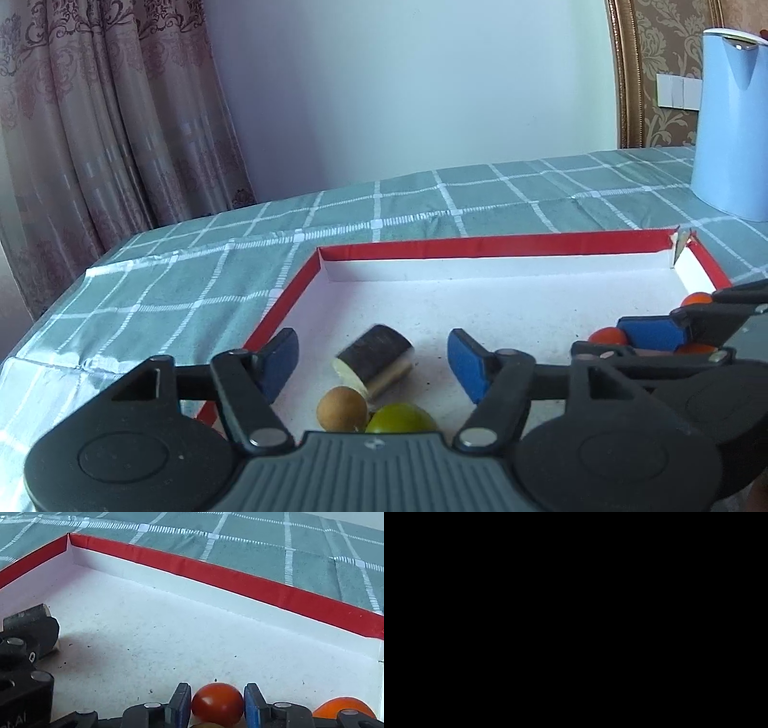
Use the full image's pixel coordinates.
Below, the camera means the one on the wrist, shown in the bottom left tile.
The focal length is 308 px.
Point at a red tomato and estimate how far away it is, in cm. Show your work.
Location: (218, 704)
Edge pixels: (213, 723), (223, 683)
Size in pixels = √((223 − 213)² + (723 − 683)²) = 41 px
Real size ≈ 1.9 cm
Distance = focal length × real size / size in pixels = 308 × 1.9 / 41 = 14.3 cm
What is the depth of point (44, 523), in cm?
38.4
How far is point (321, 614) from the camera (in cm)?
21.4
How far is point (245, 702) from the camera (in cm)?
13.1
